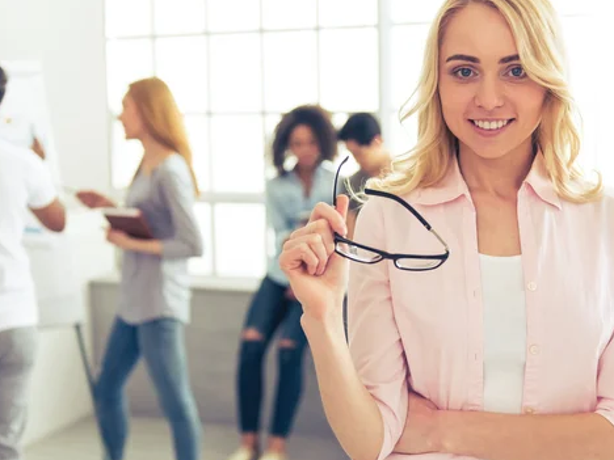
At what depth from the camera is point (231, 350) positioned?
176 inches

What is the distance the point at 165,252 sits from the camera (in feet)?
10.6

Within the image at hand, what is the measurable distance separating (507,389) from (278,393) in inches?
108

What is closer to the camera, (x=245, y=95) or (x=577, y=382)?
(x=577, y=382)

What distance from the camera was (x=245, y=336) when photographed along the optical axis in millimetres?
3957

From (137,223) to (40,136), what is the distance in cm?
124

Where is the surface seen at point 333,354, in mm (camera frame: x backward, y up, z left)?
(-1190, -158, -34)

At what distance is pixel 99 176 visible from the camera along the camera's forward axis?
15.9 feet

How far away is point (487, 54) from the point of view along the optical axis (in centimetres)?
123

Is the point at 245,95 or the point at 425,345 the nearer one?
the point at 425,345

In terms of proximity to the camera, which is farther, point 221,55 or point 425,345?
point 221,55

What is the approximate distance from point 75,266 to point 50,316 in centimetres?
29

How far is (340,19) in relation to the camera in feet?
14.7

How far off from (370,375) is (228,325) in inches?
127

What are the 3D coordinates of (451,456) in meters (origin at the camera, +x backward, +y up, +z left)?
(-1.26, -0.30, -0.19)

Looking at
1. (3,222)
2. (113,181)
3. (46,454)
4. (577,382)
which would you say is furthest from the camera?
(113,181)

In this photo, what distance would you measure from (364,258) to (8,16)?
11.1 ft

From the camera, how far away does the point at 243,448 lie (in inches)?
158

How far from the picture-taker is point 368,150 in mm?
3729

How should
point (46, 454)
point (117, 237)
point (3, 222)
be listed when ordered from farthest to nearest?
point (46, 454) → point (117, 237) → point (3, 222)

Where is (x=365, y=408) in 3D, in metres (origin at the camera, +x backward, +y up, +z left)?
(-1.22, -0.23, -0.08)

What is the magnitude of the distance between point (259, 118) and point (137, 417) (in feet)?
5.36

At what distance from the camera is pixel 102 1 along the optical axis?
4911 millimetres
